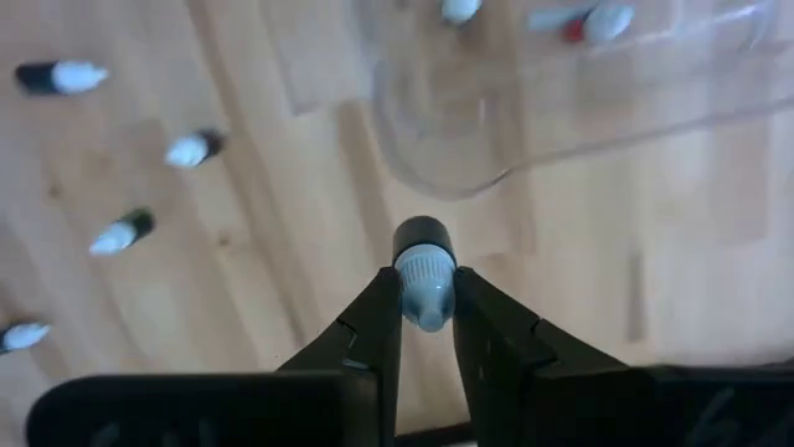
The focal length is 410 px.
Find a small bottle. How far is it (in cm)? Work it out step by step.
Pixel: (58, 76)
Edge pixels: (62, 61), (62, 94)
Size in the image = 94 - 61 = 33 px
Physical size ~ 2.0 cm
Distance from the camera = focal length * physical size / size in the image = 410 * 2.0 / 33 = 24.8 cm
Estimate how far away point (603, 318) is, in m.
0.31
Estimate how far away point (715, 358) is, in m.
0.33
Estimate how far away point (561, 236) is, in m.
0.29
